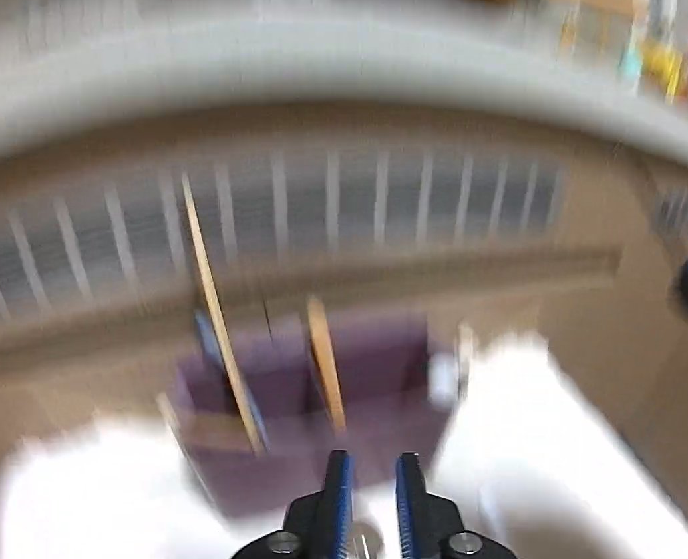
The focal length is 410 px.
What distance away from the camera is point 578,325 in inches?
19.17

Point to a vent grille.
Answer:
(235, 223)

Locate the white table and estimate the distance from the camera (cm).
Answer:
(102, 503), 25.7 cm

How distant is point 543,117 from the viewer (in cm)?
31.0

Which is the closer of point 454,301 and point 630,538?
point 630,538

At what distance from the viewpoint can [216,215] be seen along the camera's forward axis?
10.47 inches

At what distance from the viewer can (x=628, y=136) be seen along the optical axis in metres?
0.35

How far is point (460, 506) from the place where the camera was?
27.7 centimetres

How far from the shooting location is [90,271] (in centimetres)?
24.7

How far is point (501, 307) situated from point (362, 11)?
32.1 cm

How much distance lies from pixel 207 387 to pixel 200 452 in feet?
0.21

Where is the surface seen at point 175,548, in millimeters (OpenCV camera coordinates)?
(-129, 190, 235)

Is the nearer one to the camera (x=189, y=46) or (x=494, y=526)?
(x=189, y=46)

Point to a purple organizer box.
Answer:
(301,423)

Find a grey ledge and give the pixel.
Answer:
[301, 70]

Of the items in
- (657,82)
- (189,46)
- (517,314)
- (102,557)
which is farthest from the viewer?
(657,82)

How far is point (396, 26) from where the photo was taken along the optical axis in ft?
0.71

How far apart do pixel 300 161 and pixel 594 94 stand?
10.11 inches

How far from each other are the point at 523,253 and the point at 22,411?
503mm

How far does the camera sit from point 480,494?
0.29 m

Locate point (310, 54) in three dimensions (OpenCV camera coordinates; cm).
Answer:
(-2.1, -13.2, 21.2)
